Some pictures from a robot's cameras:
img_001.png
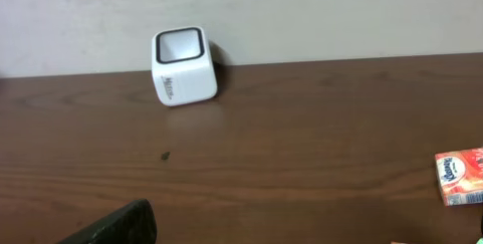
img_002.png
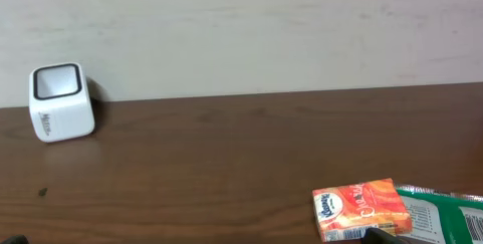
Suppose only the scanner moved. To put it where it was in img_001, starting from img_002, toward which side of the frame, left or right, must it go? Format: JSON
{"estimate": "right"}
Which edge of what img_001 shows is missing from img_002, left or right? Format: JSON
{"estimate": "left"}
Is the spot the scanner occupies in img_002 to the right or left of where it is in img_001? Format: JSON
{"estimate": "left"}
